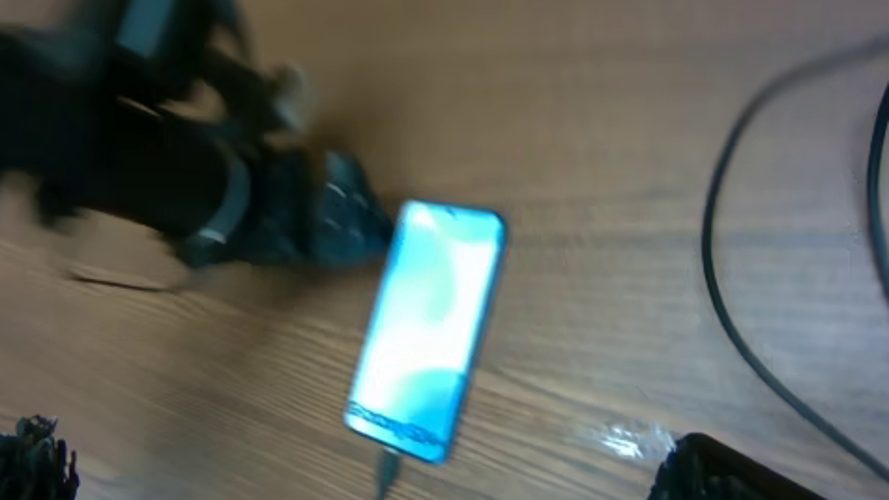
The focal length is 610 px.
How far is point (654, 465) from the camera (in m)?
0.312
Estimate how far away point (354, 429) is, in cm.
39.7
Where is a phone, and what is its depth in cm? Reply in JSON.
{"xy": [448, 242], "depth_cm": 39.7}
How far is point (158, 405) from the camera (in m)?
0.506
